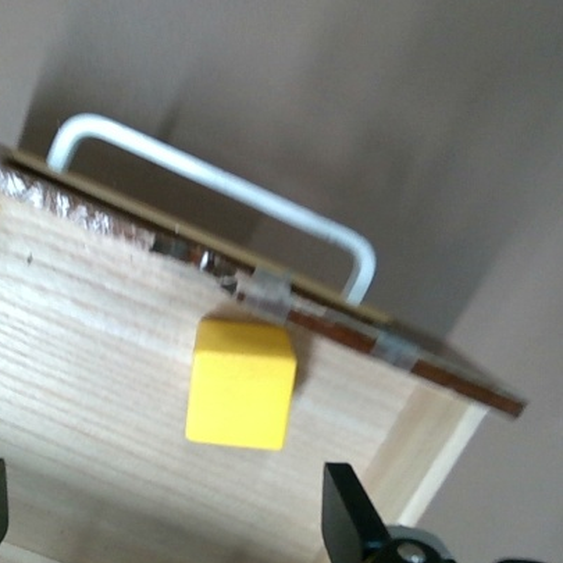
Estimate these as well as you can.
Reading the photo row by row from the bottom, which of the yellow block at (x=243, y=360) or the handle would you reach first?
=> the yellow block
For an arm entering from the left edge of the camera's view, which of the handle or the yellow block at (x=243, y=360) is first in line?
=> the handle
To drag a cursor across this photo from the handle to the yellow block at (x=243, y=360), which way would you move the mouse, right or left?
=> right
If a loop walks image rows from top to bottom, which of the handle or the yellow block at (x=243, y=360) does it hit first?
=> the handle
